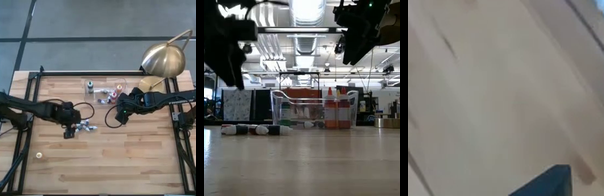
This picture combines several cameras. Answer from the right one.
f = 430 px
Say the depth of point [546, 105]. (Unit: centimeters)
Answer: 28.2
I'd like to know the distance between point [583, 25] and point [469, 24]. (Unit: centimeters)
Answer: 7.4
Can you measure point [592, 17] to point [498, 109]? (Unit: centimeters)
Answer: 9.0
